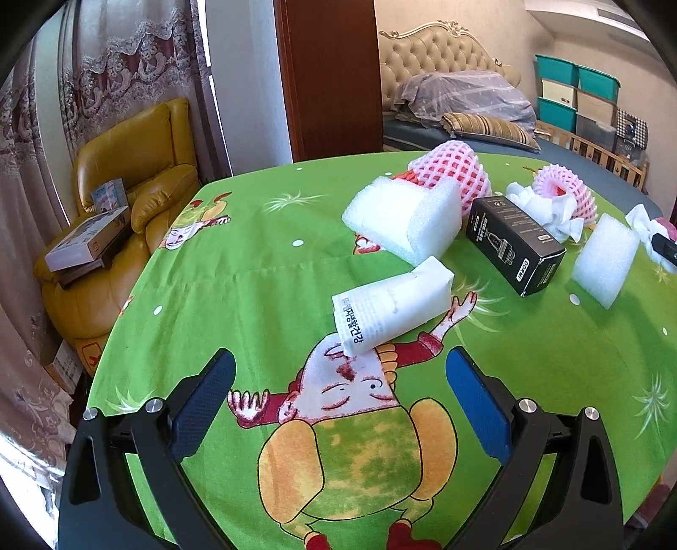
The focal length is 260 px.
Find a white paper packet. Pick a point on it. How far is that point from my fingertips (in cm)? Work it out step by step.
Where the fingertips would meet: at (340, 348), depth ≈ 13.1 cm
White paper packet: at (389, 306), depth ≈ 14.0 cm
Ahead = object depth - fingertip depth = 14.0 - 13.1 = 0.9 cm
Right of the fingertips ≈ 2.7 cm
Down from the fingertips ≈ -2.0 cm
Distance = √(ahead² + right² + down²) = √(0.9² + 2.7² + (-2.0)²) = 3.5 cm
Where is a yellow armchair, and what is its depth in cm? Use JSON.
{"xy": [135, 169], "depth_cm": 98.2}
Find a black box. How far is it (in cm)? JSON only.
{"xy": [513, 243], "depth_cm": 16.3}
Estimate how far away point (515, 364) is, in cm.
12.8
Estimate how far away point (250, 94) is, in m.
1.073
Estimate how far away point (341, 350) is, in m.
0.153
